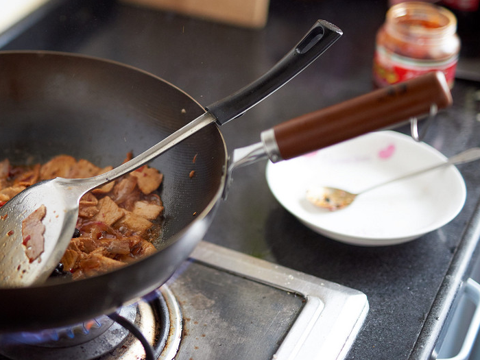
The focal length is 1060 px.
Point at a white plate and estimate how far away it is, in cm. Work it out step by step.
Location: (379, 204)
Endpoints: (268, 182), (466, 193)
Apparent size = √((466 - 268)² + (193 - 182)²) = 198 px
Actual size ≈ 17.4 cm
Depth = focal length · actual size / apparent size = 1060 · 17.4 / 198 = 93.2 cm
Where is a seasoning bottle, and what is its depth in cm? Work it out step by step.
Location: (415, 43)
Endpoints: (372, 69), (456, 19)
Apparent size = √((456 - 372)² + (69 - 19)²) = 98 px
Actual size ≈ 9.6 cm
Depth = focal length · actual size / apparent size = 1060 · 9.6 / 98 = 103.8 cm
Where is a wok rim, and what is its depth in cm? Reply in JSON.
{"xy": [42, 286], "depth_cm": 64.6}
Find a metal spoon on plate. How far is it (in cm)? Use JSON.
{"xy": [348, 197], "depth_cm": 92.0}
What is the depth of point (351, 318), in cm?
80.5
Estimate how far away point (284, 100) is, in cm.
107.8
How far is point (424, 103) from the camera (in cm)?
74.8
